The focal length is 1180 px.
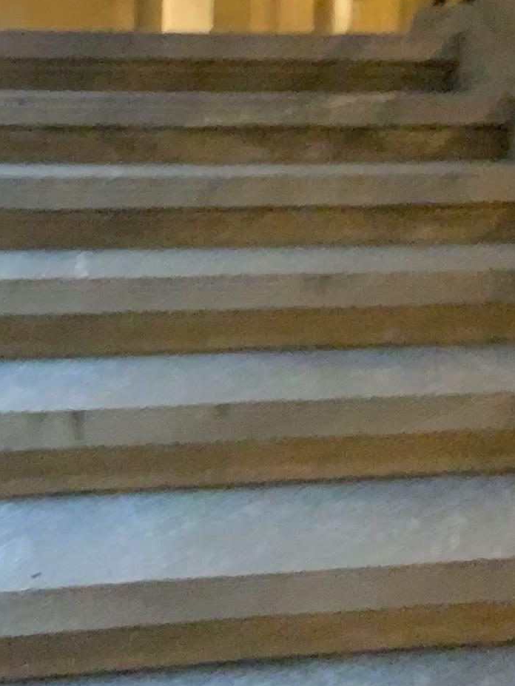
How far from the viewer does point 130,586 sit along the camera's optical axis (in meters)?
1.54

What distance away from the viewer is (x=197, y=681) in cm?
159

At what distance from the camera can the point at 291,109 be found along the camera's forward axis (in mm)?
2795

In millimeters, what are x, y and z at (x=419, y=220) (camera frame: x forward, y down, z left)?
(2605, -266, -348)

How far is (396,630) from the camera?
1.67 metres

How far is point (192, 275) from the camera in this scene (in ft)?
7.03

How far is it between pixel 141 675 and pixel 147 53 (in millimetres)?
1742

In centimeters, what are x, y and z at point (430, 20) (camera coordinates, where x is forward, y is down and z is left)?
(315, -84, -45)

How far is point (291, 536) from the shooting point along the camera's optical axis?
168 centimetres

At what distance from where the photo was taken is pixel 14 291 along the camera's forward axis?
81.9 inches

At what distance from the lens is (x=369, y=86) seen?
296 centimetres

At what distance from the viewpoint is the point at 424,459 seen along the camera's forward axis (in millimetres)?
1990

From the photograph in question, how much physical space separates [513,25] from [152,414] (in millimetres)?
1737

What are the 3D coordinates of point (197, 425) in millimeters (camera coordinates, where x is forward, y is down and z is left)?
(1880, 132, 96)
